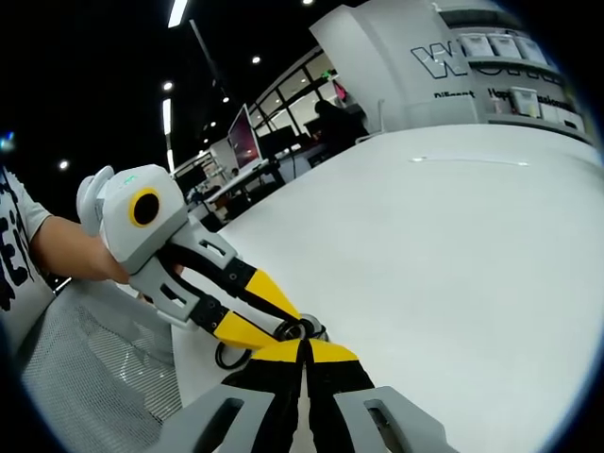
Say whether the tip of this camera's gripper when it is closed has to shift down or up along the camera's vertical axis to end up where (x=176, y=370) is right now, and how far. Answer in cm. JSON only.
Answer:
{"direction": "down", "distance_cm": 9.3}

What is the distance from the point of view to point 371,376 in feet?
0.329

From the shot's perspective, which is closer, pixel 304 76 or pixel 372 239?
pixel 372 239

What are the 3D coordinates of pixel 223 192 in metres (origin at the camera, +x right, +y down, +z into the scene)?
(-0.271, -0.160, 0.617)

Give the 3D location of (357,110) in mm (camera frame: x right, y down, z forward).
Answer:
(584, -1416, 1806)

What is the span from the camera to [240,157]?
0.815 meters

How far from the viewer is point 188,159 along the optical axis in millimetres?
4004

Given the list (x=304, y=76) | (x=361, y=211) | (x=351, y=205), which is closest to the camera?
(x=361, y=211)

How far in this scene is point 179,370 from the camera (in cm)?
15.9

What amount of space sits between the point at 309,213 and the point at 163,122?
3010mm

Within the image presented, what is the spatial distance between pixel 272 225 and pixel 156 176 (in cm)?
30.2

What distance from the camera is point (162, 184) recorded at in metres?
0.117

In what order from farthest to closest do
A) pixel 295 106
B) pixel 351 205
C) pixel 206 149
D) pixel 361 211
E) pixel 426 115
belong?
1. pixel 206 149
2. pixel 295 106
3. pixel 426 115
4. pixel 351 205
5. pixel 361 211

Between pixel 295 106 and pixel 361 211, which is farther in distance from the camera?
pixel 295 106

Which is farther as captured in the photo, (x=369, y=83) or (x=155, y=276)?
(x=369, y=83)

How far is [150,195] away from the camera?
0.109 m

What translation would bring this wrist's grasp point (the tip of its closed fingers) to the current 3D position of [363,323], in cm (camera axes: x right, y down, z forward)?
(4.2, 0.2, 1.3)

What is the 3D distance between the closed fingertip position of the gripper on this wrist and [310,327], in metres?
0.009

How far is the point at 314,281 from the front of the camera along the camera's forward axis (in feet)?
0.674

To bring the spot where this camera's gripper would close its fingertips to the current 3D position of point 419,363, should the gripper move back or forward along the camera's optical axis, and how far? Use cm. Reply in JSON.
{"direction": "back", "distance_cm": 3.4}

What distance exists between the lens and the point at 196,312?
0.118m

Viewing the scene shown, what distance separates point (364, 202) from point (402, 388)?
0.277 metres

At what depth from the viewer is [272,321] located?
0.592 feet

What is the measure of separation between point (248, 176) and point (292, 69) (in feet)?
10.757

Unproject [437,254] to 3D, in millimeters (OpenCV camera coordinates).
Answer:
(125, 14, 157)

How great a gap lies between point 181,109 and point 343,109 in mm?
2521

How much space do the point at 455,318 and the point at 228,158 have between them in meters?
5.150
